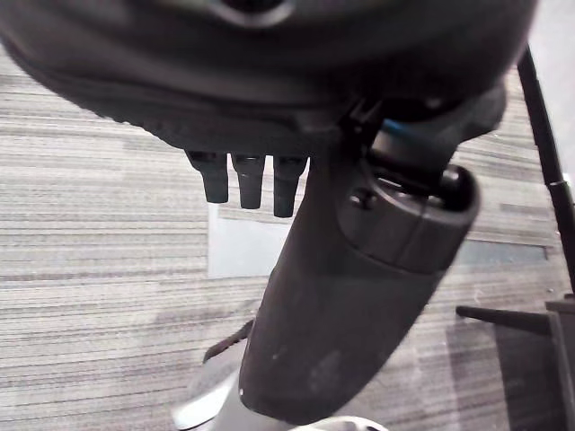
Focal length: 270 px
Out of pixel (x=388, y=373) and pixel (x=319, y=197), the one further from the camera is pixel (x=388, y=373).
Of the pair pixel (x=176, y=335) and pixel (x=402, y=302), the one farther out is pixel (x=176, y=335).
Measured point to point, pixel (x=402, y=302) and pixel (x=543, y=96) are 1.273 m apart.
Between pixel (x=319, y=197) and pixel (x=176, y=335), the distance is 0.577 m.
